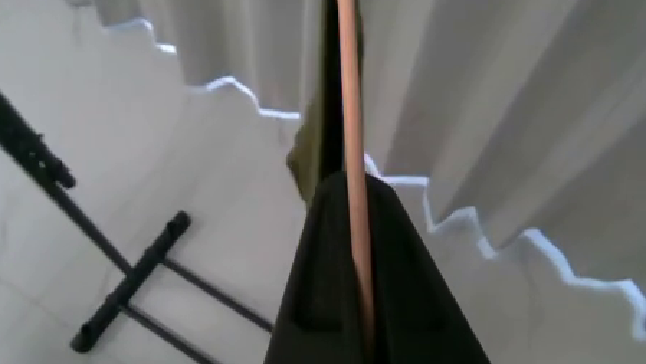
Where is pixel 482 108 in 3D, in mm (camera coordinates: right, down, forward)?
(325, -149, 960)

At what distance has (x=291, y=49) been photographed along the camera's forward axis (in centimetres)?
117.8

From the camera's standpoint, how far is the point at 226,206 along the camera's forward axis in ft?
4.123

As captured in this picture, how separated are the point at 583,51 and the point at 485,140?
0.259 m

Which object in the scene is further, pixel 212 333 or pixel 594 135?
pixel 212 333

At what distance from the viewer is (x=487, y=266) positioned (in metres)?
1.219

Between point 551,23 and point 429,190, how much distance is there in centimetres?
59.3

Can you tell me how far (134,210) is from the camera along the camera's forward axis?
4.052 ft

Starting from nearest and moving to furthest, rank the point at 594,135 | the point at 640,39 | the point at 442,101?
the point at 640,39 < the point at 594,135 < the point at 442,101

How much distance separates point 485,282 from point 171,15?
1.072m

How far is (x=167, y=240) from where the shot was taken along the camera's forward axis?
1170mm

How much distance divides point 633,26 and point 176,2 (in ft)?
3.260

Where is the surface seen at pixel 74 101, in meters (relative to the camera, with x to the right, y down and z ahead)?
(-0.749, -0.243, 1.387)

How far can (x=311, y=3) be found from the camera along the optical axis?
1000 mm

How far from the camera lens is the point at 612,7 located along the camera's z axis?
700mm

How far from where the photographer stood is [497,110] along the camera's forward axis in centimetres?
91.5

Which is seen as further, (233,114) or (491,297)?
(233,114)

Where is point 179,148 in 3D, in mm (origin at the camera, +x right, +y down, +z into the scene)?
(-413, -95, 1333)

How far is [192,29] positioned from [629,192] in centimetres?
111.7

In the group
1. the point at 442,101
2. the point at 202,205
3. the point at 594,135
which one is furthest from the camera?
the point at 202,205

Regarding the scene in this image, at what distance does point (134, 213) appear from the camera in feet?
4.037

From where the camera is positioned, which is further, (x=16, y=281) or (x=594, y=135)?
(x=16, y=281)

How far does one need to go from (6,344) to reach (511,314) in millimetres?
1224
